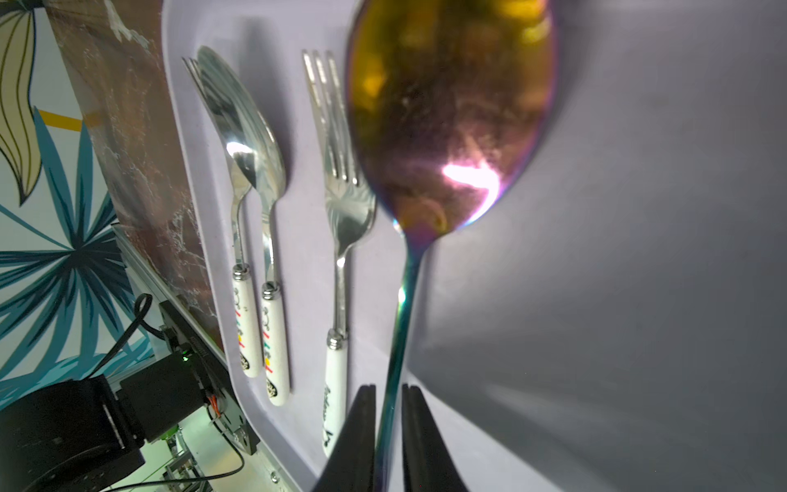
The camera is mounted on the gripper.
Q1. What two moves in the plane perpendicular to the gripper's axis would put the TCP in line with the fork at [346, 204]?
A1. left by 0.015m; up by 0.057m

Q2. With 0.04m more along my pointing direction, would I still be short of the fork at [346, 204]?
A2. no

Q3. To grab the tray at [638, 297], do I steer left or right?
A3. right

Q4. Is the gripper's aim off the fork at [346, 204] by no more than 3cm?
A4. no

